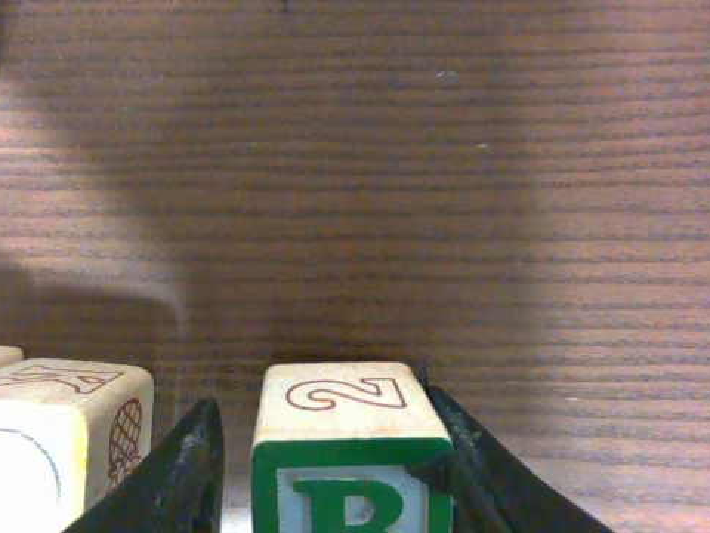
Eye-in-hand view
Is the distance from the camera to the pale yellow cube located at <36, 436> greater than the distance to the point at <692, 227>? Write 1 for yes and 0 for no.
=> 0
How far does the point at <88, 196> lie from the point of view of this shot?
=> Roughly 10.1 centimeters from the viewpoint.
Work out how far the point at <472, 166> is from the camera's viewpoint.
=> Maybe 10.7 centimeters.
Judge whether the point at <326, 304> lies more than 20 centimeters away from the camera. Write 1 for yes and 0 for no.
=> 0
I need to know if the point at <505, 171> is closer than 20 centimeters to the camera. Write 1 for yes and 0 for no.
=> 1
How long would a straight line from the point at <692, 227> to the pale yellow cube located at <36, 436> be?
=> That's roughly 13.4 centimeters.
